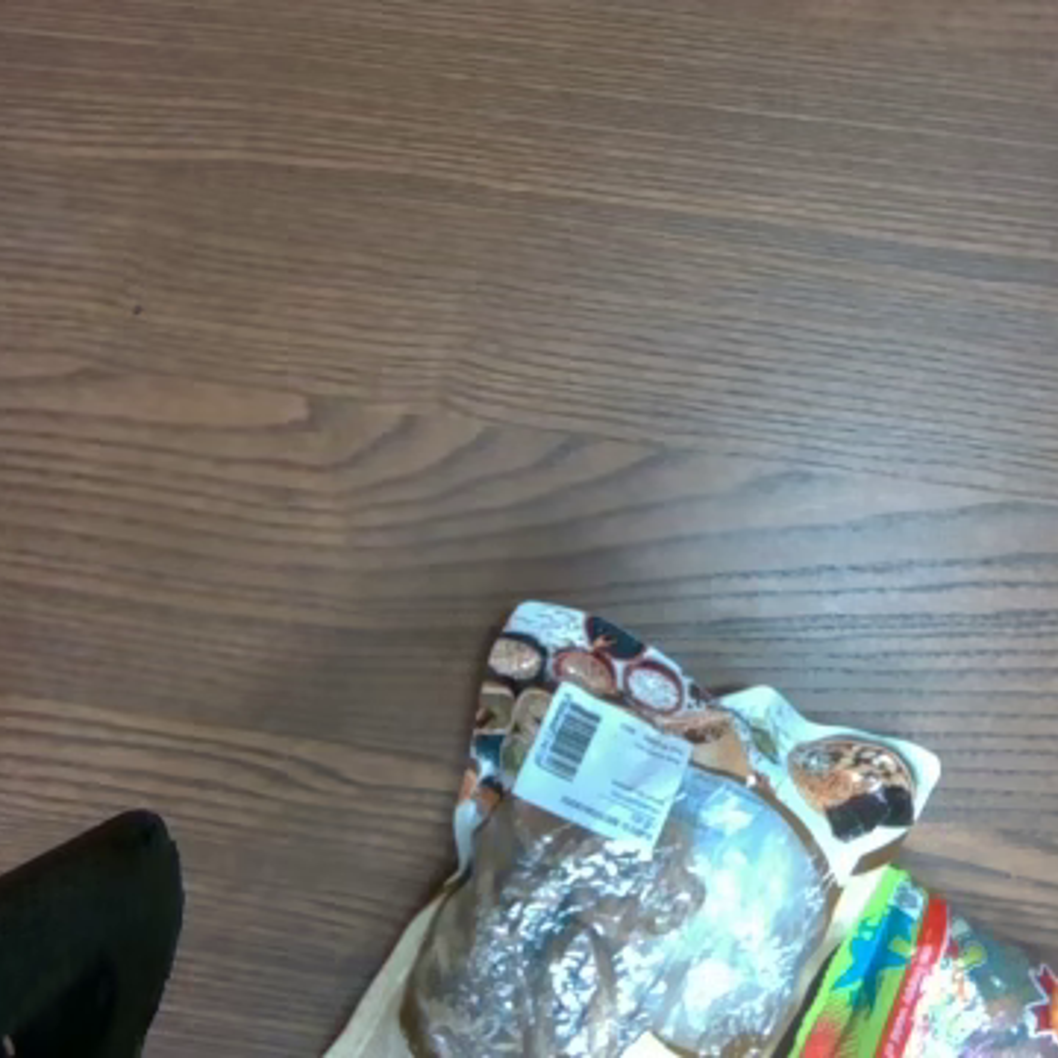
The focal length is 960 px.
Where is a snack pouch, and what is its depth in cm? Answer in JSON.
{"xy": [686, 821], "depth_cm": 30.3}
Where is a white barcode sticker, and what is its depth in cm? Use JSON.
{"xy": [601, 774], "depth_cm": 30.5}
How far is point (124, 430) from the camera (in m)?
0.349
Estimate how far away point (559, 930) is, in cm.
30.0
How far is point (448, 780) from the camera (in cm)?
33.9
